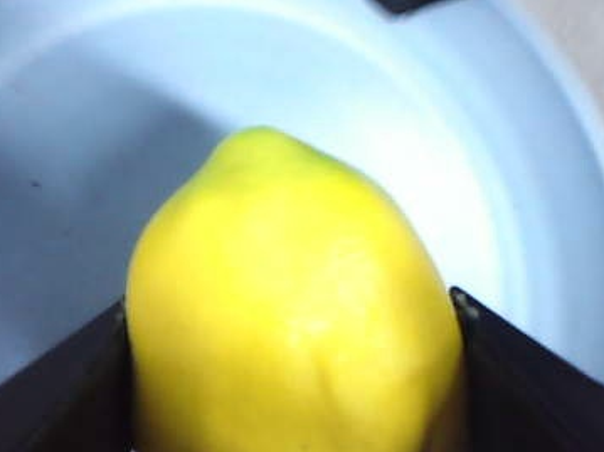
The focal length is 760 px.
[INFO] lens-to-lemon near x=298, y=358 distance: 9.9cm
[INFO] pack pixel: Not found
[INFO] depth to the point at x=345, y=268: 10.4cm
